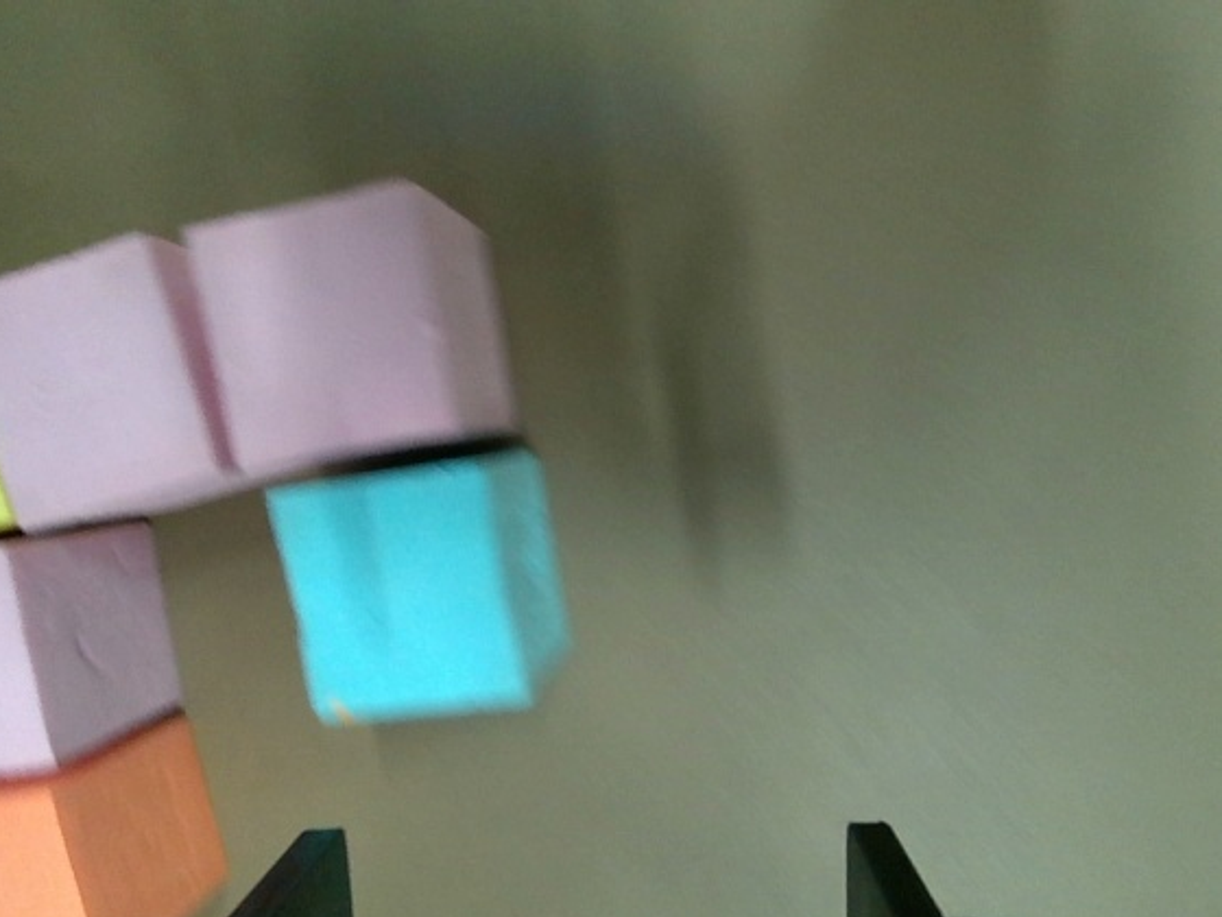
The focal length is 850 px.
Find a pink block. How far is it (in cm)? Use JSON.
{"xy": [62, 632], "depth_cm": 24.0}
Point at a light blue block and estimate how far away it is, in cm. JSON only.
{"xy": [424, 584], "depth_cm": 21.1}
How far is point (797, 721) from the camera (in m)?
0.272
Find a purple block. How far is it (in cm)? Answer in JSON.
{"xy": [86, 354], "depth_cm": 21.3}
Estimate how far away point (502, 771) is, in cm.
28.3
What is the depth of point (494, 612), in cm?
21.1
